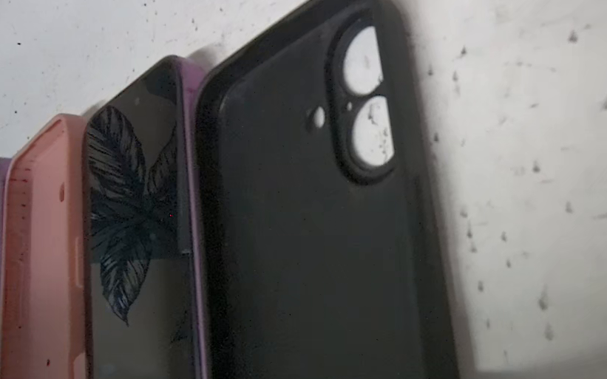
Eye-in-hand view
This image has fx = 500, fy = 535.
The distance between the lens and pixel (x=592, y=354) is 3.0 in.
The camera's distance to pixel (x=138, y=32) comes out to 8.5 in.
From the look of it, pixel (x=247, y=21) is 6.4 in from the camera.
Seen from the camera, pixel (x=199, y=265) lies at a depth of 6.1 in.
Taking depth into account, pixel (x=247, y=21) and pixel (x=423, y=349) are 4.3 in apart.
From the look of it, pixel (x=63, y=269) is 9.0 in from the camera.
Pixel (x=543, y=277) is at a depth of 3.3 in.
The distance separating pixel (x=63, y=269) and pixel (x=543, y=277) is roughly 7.8 in.
